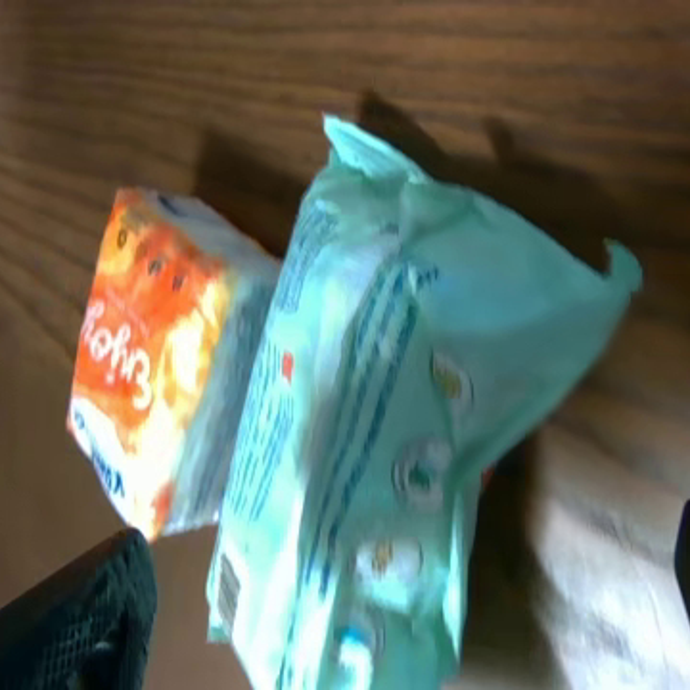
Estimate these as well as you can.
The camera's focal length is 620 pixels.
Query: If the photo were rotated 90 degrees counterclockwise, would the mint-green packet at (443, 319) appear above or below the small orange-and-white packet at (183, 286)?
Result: Above
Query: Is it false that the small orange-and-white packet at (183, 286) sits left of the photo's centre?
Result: No
